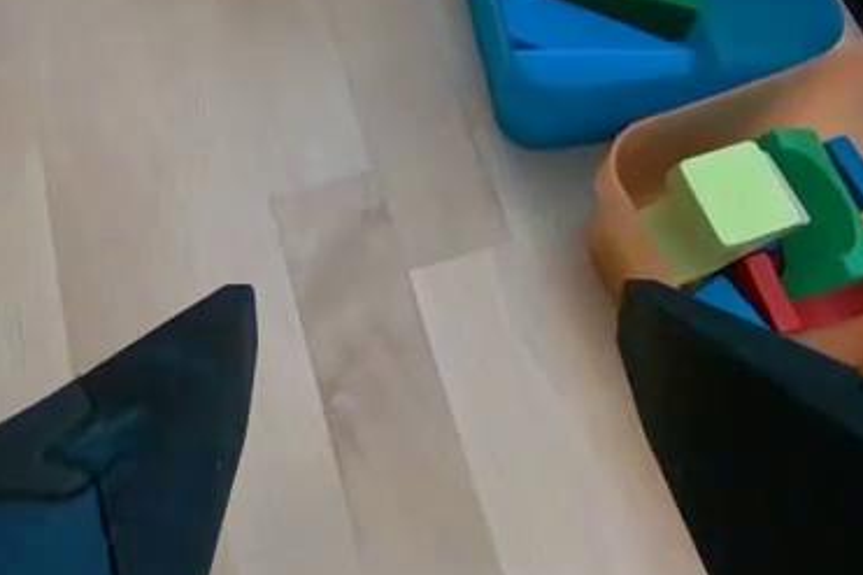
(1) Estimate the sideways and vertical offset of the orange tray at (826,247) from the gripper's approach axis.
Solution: Right 15.8 centimetres; down 5.7 centimetres.
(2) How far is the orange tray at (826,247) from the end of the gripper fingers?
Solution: 22.6 centimetres.
